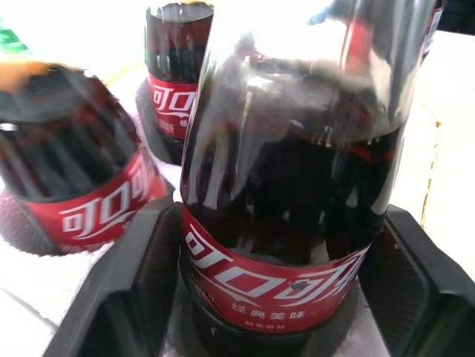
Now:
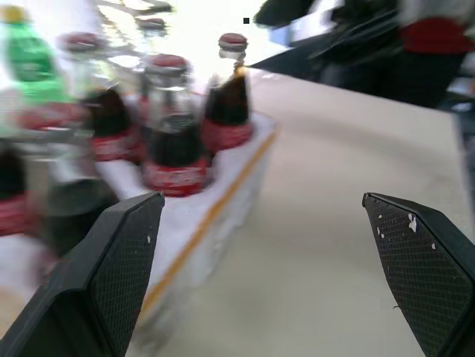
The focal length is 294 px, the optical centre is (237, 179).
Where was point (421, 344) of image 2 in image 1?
on the gripper
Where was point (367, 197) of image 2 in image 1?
on the gripper
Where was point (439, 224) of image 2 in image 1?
on the gripper
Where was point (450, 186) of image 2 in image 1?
out of view
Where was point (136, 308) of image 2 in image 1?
on the gripper
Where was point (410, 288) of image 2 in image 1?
on the gripper
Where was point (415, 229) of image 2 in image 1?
on the gripper
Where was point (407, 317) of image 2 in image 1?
on the gripper
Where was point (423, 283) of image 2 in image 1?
on the gripper
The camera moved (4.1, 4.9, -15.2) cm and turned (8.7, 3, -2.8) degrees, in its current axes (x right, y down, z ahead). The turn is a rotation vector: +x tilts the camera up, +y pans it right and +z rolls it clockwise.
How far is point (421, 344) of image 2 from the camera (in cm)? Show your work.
Match in image 1: it moves with the camera, so can't triangulate
Estimated depth ≈ 7.0 cm
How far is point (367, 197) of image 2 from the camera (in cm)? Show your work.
Match in image 1: it moves with the camera, so can't triangulate
Estimated depth ≈ 10.4 cm
